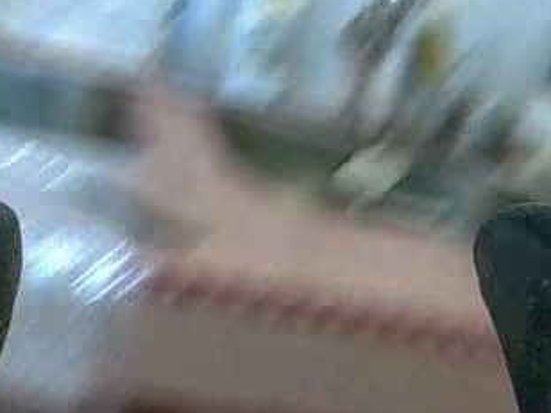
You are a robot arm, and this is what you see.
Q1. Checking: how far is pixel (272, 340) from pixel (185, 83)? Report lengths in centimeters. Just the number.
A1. 46.9

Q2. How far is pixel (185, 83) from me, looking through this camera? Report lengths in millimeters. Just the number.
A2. 803

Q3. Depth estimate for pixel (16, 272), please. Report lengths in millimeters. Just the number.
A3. 102

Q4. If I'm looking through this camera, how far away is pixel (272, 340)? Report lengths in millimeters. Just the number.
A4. 398

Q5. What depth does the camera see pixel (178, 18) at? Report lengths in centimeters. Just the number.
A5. 77.8

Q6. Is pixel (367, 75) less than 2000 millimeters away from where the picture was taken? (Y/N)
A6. Y.

